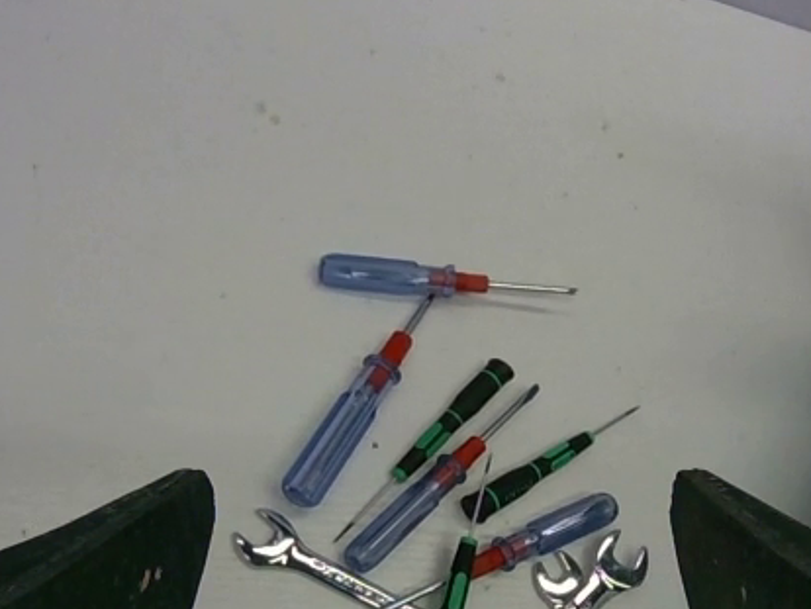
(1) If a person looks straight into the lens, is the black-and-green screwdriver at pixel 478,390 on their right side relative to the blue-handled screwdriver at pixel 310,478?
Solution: no
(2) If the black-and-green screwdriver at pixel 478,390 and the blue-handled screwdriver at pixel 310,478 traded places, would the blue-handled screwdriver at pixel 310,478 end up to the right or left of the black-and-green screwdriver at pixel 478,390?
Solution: right
